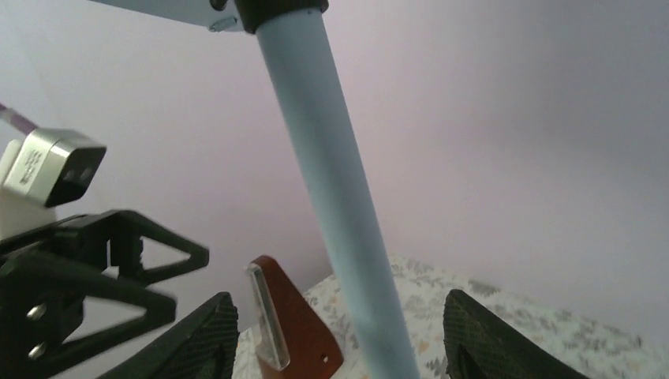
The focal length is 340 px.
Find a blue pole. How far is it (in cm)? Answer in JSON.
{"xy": [291, 35], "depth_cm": 9.2}
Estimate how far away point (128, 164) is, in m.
0.56
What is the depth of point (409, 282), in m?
0.65
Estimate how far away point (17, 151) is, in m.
0.19
